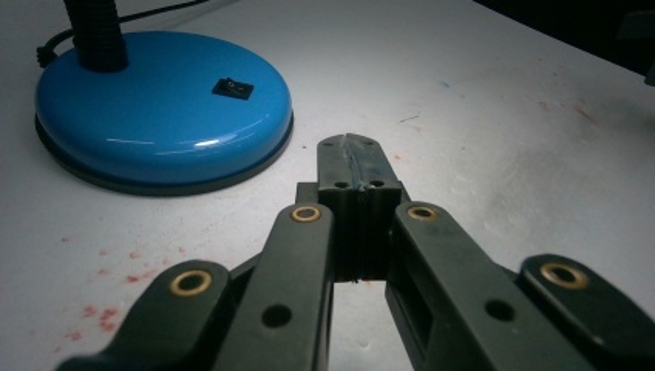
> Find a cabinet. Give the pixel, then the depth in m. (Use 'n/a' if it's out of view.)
n/a
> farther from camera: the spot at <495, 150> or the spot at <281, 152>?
the spot at <495, 150>
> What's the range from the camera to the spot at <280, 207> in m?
0.179 meters
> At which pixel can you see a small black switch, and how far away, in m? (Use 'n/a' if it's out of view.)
<232, 88>, 0.199 meters
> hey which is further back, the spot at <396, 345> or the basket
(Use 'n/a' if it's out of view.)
n/a
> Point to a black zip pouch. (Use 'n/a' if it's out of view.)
n/a
